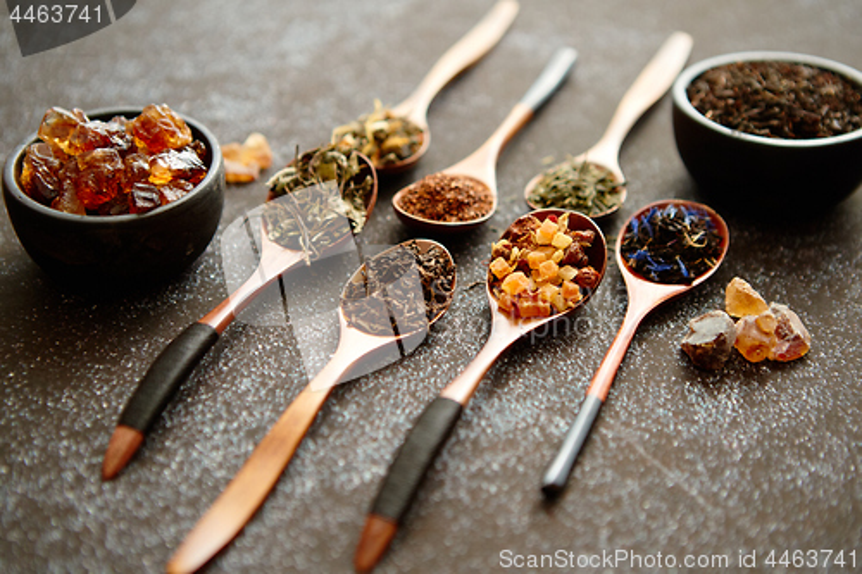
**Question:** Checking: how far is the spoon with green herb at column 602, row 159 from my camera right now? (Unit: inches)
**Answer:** 16.5 inches.

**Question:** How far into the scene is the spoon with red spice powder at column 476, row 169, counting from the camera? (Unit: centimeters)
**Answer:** 40.7 centimeters.

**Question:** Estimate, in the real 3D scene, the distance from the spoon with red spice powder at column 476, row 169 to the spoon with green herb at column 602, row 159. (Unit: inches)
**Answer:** 2.4 inches.

